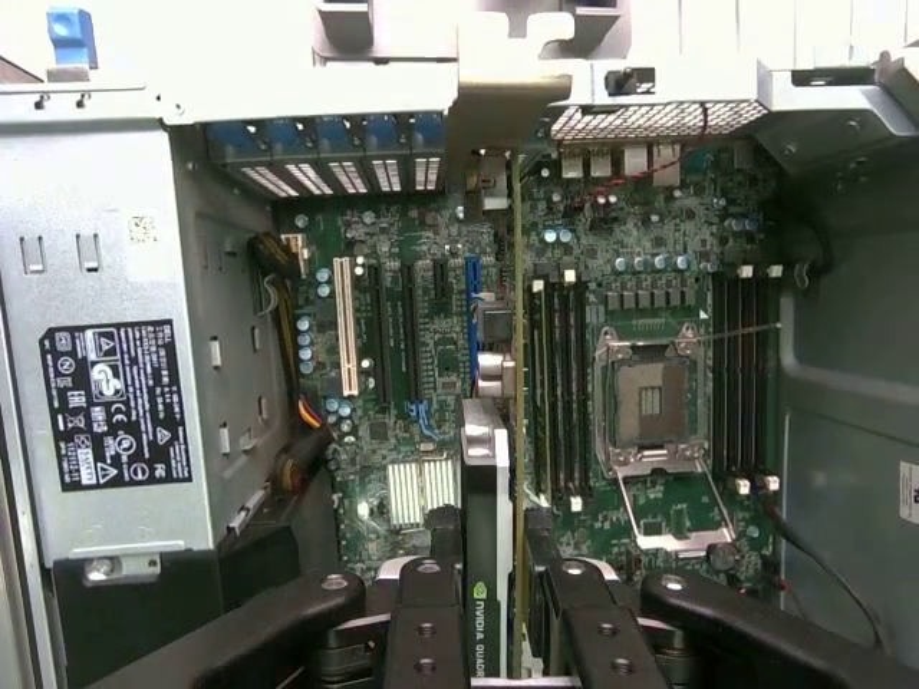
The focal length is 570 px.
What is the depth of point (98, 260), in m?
0.210
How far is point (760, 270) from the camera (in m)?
0.359
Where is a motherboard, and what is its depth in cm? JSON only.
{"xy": [652, 297], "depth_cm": 37.0}
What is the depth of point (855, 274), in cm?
31.7
